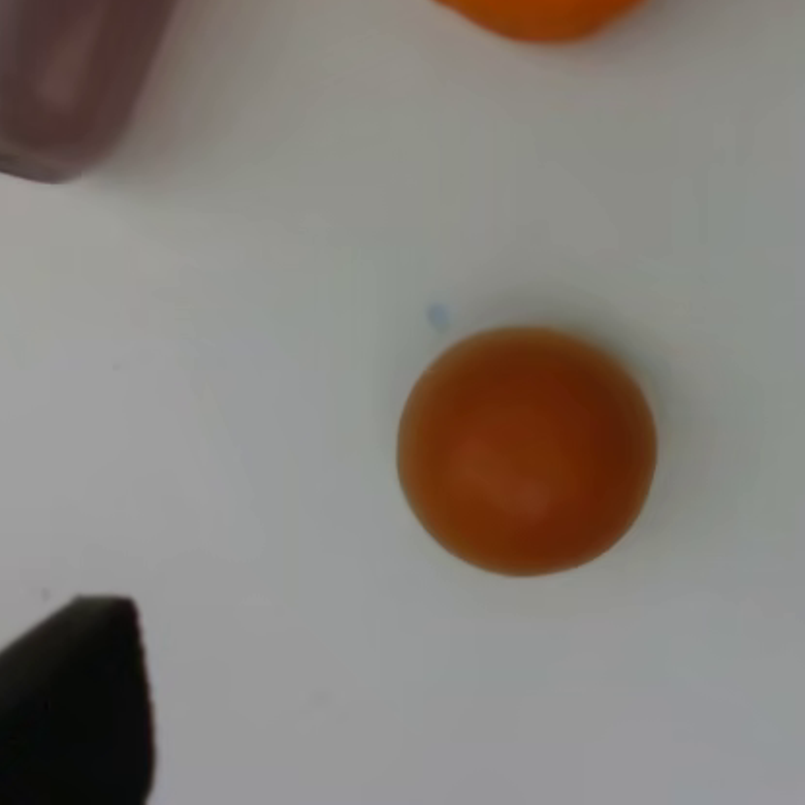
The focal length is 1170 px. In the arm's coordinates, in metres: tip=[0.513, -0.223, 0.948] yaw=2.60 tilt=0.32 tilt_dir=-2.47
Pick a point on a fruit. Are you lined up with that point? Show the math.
Fruit: pixel (524, 449)
Where the gripper would land: (486, 412)
Error right in the picture ≈ 0.010 m
Error up in the picture ≈ -0.008 m
Picture right, in the arm's axes = (cos(yaw), sin(yaw)) = (cos(2.60), sin(2.60)) = (-0.857, 0.516)
Picture up, in the arm's axes = (-sin(yaw), cos(yaw)) = (-0.516, -0.857)
Move = error right × picture right + error up × picture up = 0.010 × (-0.857, 0.516) + (-0.008) × (-0.516, -0.857) = (-0.004, 0.012) m
Target = tip + move = (0.513, -0.223) + (-0.004, 0.012) = (0.509, -0.211) m
Length of the move = √((-0.004)² + 0.012²) = 0.013 m
Lined up (within 0.02 m)? 0.013 < 0.02, so yes
